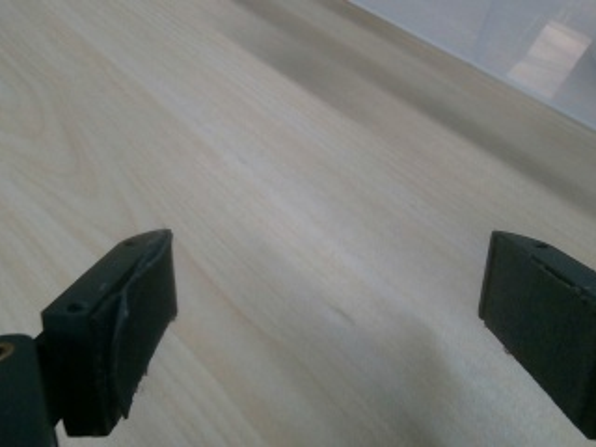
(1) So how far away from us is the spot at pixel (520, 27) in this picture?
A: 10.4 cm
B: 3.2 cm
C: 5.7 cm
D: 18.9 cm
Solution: D
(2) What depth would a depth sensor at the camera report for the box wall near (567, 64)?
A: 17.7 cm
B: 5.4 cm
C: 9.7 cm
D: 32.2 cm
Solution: A
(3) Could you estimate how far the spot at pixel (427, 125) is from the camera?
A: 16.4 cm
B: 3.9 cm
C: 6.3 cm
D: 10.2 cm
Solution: A
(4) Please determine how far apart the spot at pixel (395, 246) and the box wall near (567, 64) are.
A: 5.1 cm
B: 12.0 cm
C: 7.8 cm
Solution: B
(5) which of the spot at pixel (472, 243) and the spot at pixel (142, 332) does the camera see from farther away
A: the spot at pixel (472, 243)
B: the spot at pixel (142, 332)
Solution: A
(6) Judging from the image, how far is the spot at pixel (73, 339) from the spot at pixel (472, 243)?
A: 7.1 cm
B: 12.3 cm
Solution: B
